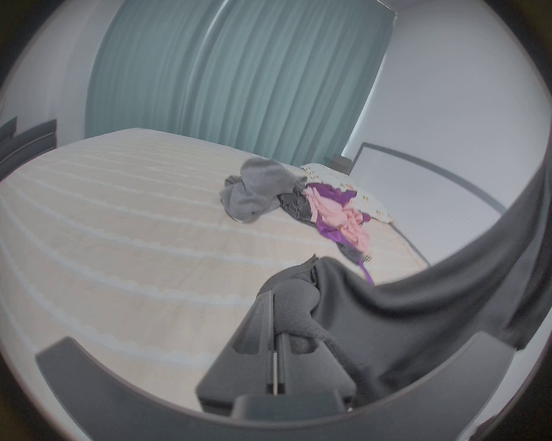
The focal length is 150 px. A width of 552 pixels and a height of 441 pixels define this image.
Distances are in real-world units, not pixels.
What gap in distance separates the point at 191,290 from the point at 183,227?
131 millimetres

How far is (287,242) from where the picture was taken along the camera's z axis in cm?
33.5

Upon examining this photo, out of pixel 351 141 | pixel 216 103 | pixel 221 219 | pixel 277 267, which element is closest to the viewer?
pixel 277 267

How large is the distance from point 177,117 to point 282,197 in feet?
4.973

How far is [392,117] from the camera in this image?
84.5cm

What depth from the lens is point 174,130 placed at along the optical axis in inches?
46.67

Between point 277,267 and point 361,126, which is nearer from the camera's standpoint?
point 277,267

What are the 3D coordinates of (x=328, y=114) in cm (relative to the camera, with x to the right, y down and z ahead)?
(53.8, -108.1, 127.6)

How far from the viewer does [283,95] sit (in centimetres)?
113.0

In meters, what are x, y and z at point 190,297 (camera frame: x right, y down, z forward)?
(-0.111, 0.099, 0.164)

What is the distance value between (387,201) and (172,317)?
112.2 centimetres

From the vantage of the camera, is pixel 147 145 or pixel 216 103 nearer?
pixel 147 145

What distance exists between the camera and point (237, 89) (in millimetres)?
1061

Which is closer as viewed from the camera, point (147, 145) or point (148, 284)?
point (148, 284)

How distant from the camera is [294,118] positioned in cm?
126.4

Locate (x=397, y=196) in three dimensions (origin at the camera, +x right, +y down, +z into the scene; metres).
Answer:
(0.758, -0.152, 0.757)

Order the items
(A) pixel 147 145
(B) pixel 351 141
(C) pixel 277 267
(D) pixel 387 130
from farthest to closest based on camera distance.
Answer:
(B) pixel 351 141 > (D) pixel 387 130 > (A) pixel 147 145 > (C) pixel 277 267

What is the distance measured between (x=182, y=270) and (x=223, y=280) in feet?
0.204

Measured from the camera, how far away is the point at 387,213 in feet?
2.549

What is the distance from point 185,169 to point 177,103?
127.9 cm

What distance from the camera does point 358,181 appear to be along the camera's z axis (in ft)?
3.727

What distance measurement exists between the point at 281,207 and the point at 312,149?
4.339ft

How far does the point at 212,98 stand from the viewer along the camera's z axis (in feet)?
3.547
